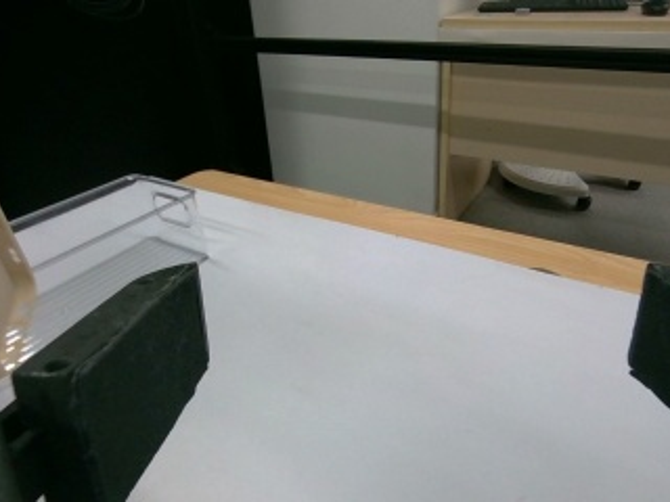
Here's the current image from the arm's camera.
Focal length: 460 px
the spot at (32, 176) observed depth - 1.2m
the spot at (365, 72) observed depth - 1.5m
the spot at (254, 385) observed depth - 0.3m
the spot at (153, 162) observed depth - 1.5m
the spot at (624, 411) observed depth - 0.3m
